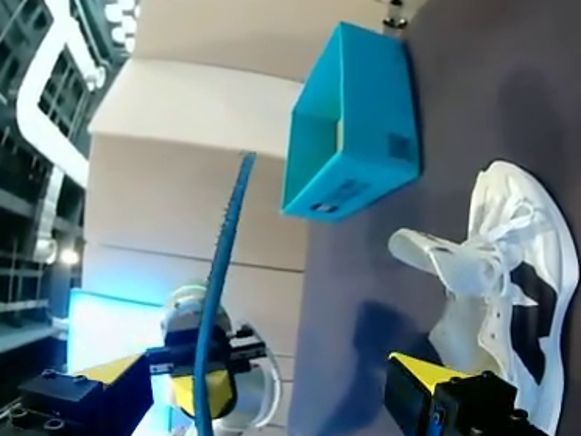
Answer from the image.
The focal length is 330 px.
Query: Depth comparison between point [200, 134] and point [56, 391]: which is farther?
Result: Point [200, 134]
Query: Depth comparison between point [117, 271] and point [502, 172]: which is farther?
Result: Point [117, 271]
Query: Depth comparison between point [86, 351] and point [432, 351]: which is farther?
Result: Point [86, 351]
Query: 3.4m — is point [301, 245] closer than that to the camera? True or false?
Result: True
